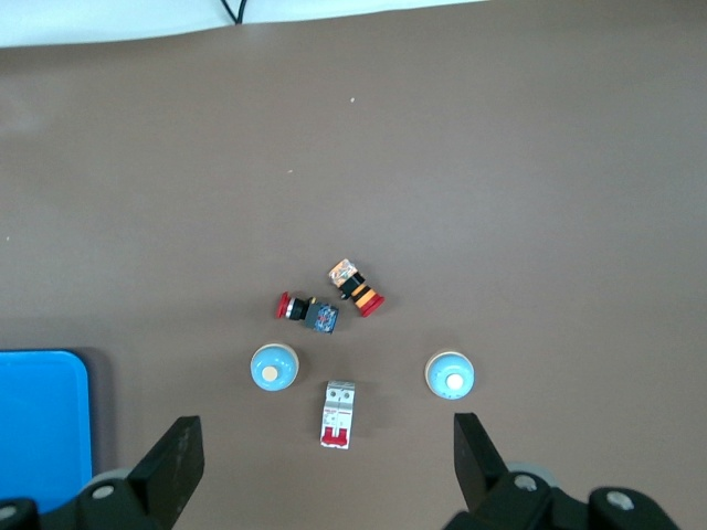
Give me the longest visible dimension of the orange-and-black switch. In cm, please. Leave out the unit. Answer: 7.4
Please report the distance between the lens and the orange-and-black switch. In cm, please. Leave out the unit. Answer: 55.6
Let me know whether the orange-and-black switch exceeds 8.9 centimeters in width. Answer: no
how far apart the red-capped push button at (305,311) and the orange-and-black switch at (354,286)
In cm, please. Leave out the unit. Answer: 7.2
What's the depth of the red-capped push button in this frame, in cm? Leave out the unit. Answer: 56.0
